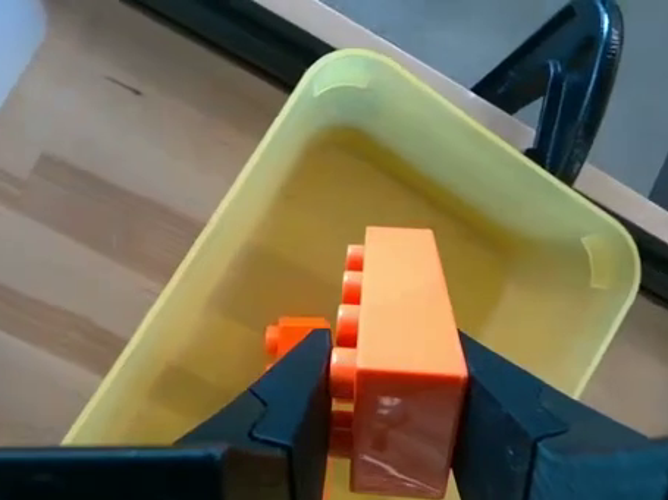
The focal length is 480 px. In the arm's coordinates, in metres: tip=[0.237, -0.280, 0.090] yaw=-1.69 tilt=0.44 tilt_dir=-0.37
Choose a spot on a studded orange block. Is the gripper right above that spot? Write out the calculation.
Studded orange block: pixel (400, 352)
Going straight down, the gripper lands at: (385, 346)
Gap right in the image ≈ -0.003 m
Gap up in the image ≈ 0.002 m
Image right, in the arm's axes = (cos(yaw), sin(yaw)) = (cos(-1.69), sin(-1.69)) = (-0.119, -0.993)
Image up, in the arm's axes = (-sin(yaw), cos(yaw)) = (0.993, -0.119)
Move = gap right × image right + gap up × image up = -0.003 × (-0.119, -0.993) + 0.002 × (0.993, -0.119) = (0.002, 0.003) m
Target = tip + move = (0.237, -0.280) + (0.002, 0.003) = (0.239, -0.277) m
Length of the move = √(0.002² + 0.003²) = 0.004 m
Lined up (within 0.02 m)? 0.004 < 0.02, so yes
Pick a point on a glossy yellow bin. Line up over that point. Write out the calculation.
Glossy yellow bin: pixel (551, 236)
Going straight down, the gripper lands at: (385, 346)
Gap right in the image ≈ 0.079 m
Gap up in the image ≈ 0.034 m
Image right, in the arm's axes = (cos(yaw), sin(yaw)) = (cos(-1.69), sin(-1.69)) = (-0.119, -0.993)
Image up, in the arm's axes = (-sin(yaw), cos(yaw)) = (0.993, -0.119)
Move = gap right × image right + gap up × image up = 0.079 × (-0.119, -0.993) + 0.034 × (0.993, -0.119) = (0.024, -0.082) m
Target = tip + move = (0.237, -0.280) + (0.024, -0.082) = (0.261, -0.362) m
Length of the move = √(0.024² + (-0.082)²) = 0.085 m
Lined up already (within 0.02 m)? 0.085 ≥ 0.02, so no
